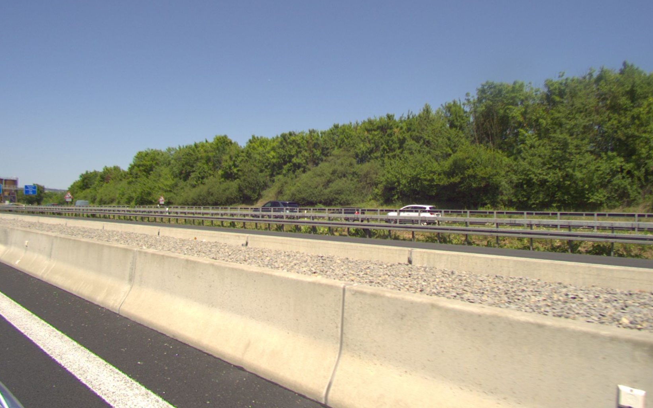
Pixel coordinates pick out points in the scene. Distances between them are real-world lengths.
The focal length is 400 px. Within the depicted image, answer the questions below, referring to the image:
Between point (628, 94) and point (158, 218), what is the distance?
41500 millimetres

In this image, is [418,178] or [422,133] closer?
[418,178]

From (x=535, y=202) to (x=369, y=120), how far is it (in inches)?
1047

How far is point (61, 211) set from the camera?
53.8 metres

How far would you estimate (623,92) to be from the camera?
3369cm

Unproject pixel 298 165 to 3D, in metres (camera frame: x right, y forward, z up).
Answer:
(-4.16, 57.73, 5.50)

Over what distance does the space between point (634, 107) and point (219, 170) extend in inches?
2339

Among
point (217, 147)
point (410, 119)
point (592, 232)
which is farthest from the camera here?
point (217, 147)

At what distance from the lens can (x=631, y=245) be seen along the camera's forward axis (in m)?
16.0

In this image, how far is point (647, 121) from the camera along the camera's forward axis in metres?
31.7

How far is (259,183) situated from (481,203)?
33.9 m

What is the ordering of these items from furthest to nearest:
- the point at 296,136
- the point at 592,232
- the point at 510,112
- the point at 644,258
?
the point at 296,136 → the point at 510,112 → the point at 592,232 → the point at 644,258

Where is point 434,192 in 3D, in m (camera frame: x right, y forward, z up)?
(11.27, 41.98, 1.13)

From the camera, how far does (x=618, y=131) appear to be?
32.9m

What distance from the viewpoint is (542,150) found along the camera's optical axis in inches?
1372

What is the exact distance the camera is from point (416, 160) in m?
42.4

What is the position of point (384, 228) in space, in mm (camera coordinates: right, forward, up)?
(2947, 20527, -1215)

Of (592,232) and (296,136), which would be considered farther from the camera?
(296,136)

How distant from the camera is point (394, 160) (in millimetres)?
44568

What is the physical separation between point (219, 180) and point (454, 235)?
56.3 m

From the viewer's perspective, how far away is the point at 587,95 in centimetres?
3408

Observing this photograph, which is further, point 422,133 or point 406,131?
point 406,131

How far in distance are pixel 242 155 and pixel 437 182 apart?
119 feet
